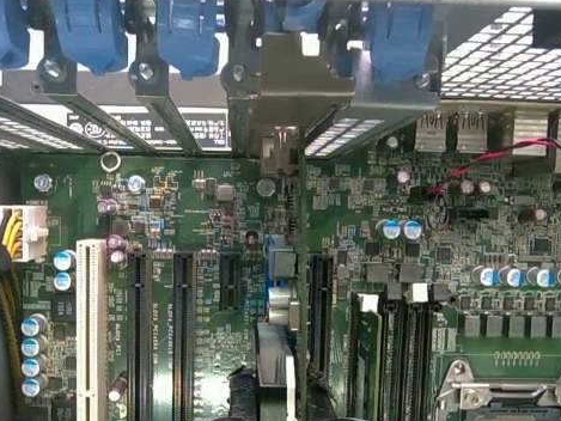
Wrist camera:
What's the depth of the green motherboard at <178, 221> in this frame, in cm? Its depth is about 21.0 centimetres.
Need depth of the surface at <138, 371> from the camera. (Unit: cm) It's 20.7 centimetres away.
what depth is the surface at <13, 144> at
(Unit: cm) That's 17.8 centimetres.
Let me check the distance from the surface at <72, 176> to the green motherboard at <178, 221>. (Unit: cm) 5.2 centimetres
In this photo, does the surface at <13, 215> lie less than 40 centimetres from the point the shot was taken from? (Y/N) Y.
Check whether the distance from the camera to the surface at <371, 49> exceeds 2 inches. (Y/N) Y.
